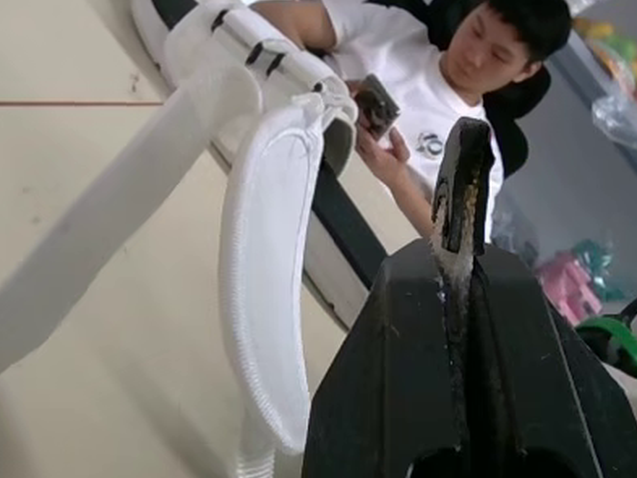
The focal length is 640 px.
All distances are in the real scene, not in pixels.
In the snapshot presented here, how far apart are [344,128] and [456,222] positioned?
0.316m

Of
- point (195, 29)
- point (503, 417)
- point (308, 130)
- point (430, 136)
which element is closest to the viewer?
point (503, 417)

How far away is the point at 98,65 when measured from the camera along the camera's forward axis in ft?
1.028

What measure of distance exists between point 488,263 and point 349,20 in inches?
46.32

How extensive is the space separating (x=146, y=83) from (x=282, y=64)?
0.073 meters

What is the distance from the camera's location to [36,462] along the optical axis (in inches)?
6.19

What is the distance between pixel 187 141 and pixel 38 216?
107 millimetres

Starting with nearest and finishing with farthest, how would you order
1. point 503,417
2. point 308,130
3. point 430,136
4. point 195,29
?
point 503,417 < point 308,130 < point 195,29 < point 430,136

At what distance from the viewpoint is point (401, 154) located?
3.463 feet

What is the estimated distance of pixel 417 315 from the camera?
0.236 ft

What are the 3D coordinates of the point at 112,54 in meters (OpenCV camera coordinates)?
(-0.104, -0.095, 0.333)

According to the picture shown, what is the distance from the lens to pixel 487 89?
1190 millimetres

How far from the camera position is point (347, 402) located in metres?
0.065

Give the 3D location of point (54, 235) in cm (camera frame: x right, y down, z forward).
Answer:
(-5.4, -0.1, 13.6)

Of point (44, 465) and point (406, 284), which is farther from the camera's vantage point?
point (44, 465)

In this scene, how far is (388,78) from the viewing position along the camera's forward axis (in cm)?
115.3

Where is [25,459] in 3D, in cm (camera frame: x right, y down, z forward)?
(-6.7, 5.1, 15.5)

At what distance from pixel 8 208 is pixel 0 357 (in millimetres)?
68

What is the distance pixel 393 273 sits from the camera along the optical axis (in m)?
0.081

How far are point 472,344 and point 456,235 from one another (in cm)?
1.7

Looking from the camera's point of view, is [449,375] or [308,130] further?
[308,130]

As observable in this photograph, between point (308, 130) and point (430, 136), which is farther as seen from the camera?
point (430, 136)

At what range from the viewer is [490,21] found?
111.5 cm
